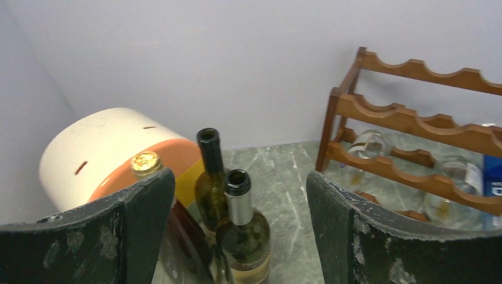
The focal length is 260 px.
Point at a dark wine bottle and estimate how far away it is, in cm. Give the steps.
Location: (243, 232)
Edge pixels: (218, 226), (269, 226)
Apparent span = 269 - 218 = 51 px
Physical span: about 6.6 cm
Distance from the camera = focal length * physical span / apparent span = 260 * 6.6 / 51 = 33.6 cm
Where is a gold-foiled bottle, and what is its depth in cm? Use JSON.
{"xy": [185, 254], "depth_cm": 33.7}
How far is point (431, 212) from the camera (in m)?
0.536
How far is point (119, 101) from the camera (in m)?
0.613
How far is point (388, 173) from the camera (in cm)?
47.2
